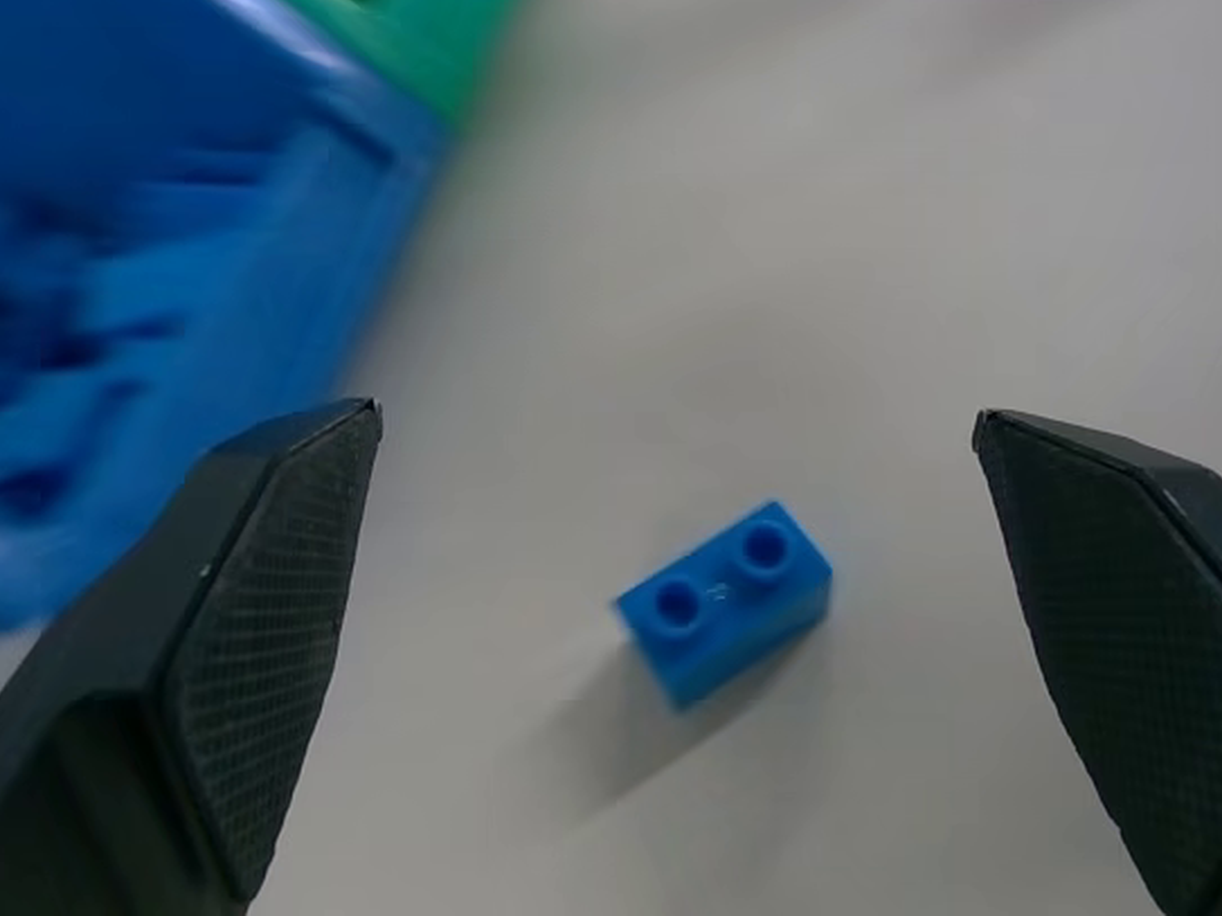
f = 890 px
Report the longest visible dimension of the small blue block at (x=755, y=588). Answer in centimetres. 3.2 cm
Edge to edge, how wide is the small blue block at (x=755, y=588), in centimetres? 2.1 cm
